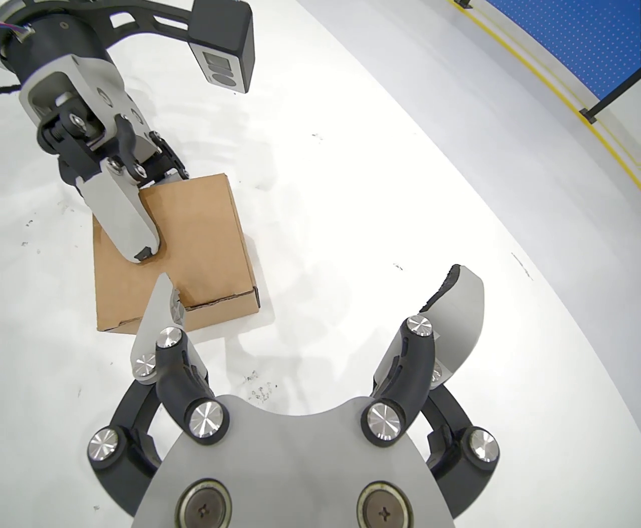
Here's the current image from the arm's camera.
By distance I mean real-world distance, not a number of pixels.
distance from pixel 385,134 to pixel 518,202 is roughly 138.7 centimeters
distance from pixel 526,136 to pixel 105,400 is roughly 216.2 centimeters
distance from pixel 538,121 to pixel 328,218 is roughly 217.5 centimeters
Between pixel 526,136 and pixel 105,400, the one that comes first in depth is pixel 105,400.
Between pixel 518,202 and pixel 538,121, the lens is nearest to pixel 518,202.
